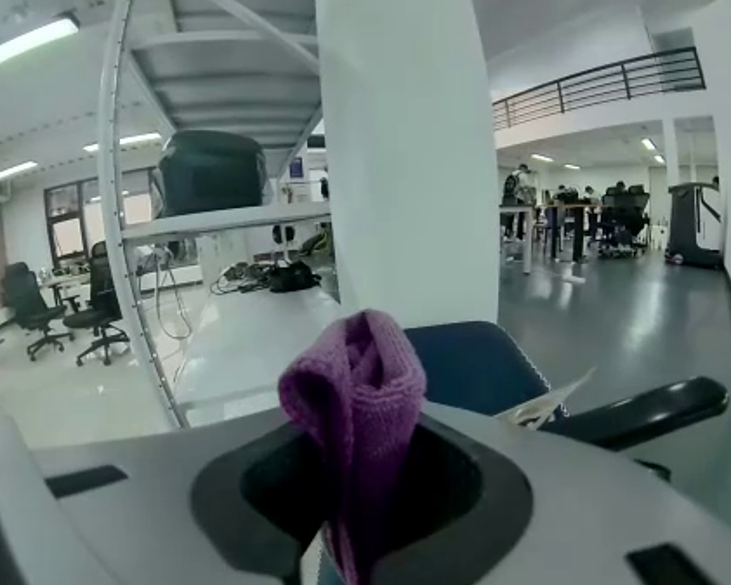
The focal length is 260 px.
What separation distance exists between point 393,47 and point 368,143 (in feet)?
0.507

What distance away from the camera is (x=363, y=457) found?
7.6 cm

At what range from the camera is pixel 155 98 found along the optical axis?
517 millimetres

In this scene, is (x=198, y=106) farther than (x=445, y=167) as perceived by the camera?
Yes

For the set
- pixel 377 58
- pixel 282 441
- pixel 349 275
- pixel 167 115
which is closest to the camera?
pixel 282 441

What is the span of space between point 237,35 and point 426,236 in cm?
58.5

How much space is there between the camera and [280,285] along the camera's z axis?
1.316 m

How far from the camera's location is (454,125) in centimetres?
34.7

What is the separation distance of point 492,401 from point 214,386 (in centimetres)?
57.9

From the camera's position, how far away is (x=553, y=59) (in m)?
3.259

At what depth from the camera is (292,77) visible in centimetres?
59.9

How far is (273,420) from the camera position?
8.1 cm

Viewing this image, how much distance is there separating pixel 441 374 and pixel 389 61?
1.429ft

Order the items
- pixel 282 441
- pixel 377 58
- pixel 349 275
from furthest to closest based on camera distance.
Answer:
pixel 349 275
pixel 377 58
pixel 282 441

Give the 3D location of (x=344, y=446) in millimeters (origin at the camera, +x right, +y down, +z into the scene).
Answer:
(-6, 47, 75)

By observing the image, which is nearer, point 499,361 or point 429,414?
point 429,414

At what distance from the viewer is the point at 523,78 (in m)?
3.965

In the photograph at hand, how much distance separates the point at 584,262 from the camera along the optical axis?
2692mm

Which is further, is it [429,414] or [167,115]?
[167,115]

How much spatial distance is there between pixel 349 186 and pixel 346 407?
0.382 m

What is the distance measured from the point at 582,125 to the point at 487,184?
222.87 inches

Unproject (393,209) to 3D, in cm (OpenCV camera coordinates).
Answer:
(3.8, -11.5, 35.0)

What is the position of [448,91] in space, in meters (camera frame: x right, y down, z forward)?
(0.130, -0.311, 0.329)
